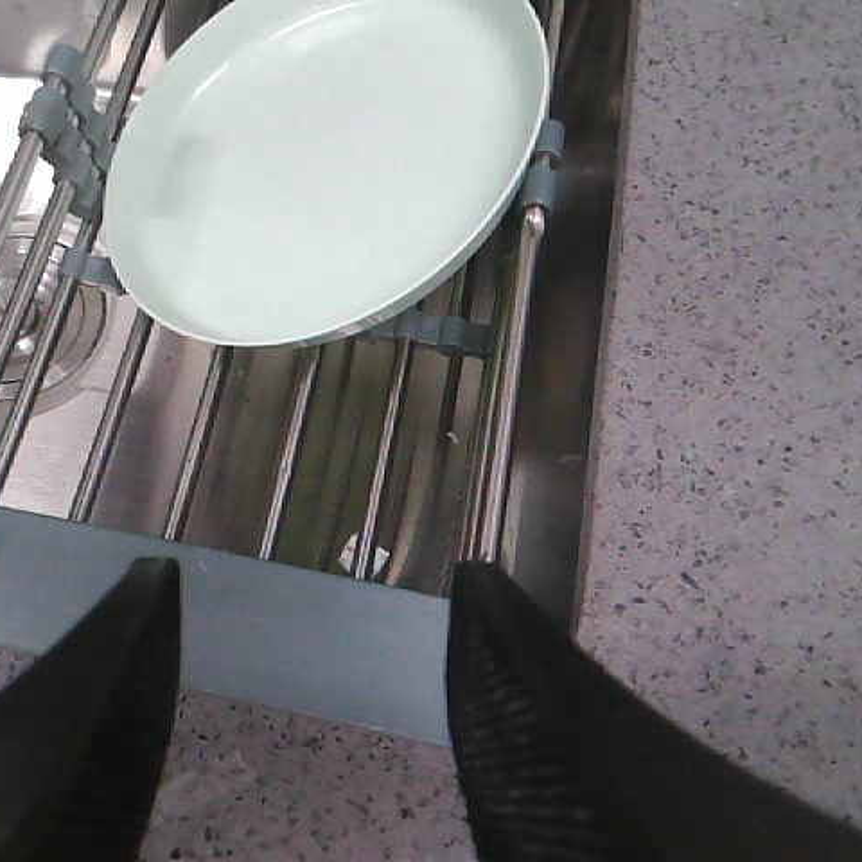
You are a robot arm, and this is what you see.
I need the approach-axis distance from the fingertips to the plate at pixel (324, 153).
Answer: 27.7 cm
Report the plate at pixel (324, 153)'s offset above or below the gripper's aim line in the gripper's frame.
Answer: up: 3.4 cm
